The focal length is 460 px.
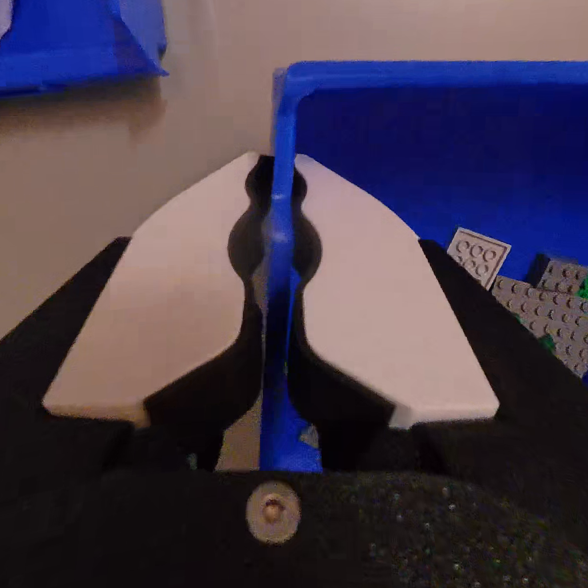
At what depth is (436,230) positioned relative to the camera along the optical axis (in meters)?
0.246

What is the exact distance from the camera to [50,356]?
0.072 metres

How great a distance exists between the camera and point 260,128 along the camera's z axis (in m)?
0.267

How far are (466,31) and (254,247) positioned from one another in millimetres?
223

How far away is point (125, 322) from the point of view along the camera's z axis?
77 mm

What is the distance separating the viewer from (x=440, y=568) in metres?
0.053

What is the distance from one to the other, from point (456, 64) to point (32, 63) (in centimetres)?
21.8

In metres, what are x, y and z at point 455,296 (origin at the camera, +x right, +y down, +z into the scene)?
(0.029, -0.001, 0.085)

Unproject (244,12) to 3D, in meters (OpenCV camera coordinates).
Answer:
(-0.029, -0.167, 0.242)

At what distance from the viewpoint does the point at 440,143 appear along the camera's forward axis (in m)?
0.219

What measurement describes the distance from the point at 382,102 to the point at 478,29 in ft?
0.306

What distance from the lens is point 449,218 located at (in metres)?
0.242

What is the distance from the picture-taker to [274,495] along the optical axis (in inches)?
2.26

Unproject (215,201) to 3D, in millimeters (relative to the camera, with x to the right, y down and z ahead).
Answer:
(-18, -22, 102)

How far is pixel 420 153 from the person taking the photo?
0.221m
